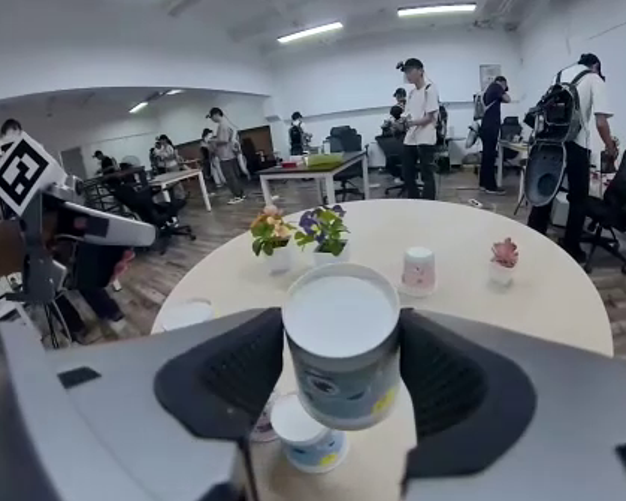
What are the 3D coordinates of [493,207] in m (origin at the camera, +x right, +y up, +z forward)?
(2.228, 0.446, 2.241)

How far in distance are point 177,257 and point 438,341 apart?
9.420 ft

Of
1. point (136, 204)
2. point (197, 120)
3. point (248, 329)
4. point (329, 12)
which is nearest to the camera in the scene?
point (248, 329)

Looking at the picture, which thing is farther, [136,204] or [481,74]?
[481,74]

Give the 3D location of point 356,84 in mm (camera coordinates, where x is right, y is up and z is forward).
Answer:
(871, 3538, 3941)

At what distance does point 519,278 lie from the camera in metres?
0.353

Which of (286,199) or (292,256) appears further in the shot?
(286,199)

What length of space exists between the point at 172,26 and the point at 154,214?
3.084 m

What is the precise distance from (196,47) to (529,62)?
20.007ft

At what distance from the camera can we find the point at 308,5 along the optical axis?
8.124ft

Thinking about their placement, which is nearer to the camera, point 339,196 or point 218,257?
point 218,257

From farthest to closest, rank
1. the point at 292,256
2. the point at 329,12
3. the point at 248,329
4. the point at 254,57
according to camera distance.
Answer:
the point at 254,57, the point at 329,12, the point at 292,256, the point at 248,329

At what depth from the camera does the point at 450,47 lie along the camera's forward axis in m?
2.775

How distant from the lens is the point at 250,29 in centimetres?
306.3

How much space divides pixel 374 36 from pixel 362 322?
18.123ft

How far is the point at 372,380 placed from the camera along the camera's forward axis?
0.096 m

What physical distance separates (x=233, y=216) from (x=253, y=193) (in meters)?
1.182

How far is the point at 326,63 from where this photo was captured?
3.922 m

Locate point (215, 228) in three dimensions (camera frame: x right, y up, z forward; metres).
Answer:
(-1.365, 0.278, 3.091)

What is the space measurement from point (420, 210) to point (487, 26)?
5255 millimetres

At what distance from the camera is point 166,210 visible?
2.580 metres

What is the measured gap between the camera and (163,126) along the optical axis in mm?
5037

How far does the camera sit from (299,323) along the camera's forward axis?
96 millimetres
